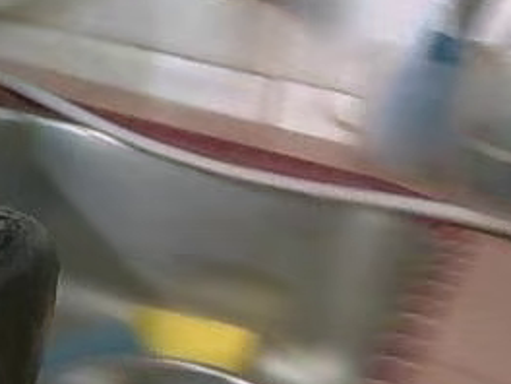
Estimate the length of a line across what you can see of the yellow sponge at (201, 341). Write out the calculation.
True span ≈ 8.3 cm
Edges: (133, 326), (254, 353)
Apparent span = √((254 − 133)² + (353 − 326)²) = 124 px
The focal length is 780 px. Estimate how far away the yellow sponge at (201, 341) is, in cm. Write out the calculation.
Distance from the camera = focal length × true span ÷ apparent span = 780 × 8.3 ÷ 124 = 52.2 cm
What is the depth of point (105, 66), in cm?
61.9
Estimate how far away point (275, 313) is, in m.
0.51
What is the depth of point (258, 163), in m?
0.49
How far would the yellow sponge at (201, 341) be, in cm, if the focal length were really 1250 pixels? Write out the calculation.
Distance from the camera = focal length × true span ÷ apparent span = 1250 × 8.3 ÷ 124 = 83.7 cm
